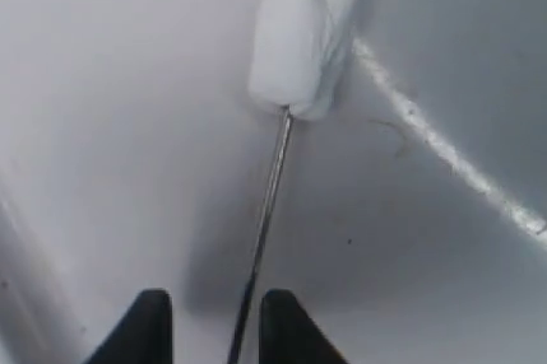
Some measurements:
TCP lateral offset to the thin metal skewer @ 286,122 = right 1.5 centimeters
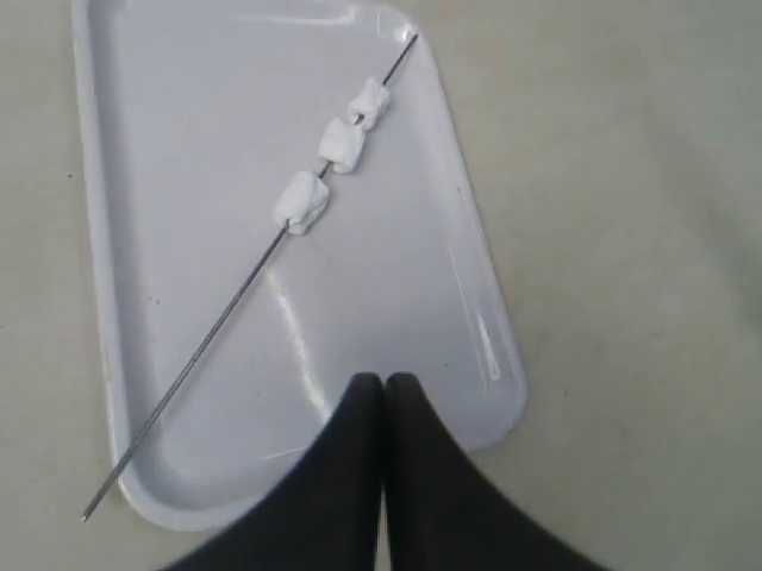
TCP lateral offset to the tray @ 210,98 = left 8.6 centimeters
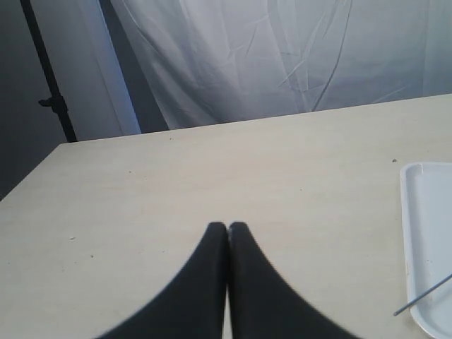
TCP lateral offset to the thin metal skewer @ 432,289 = right 17.8 centimeters
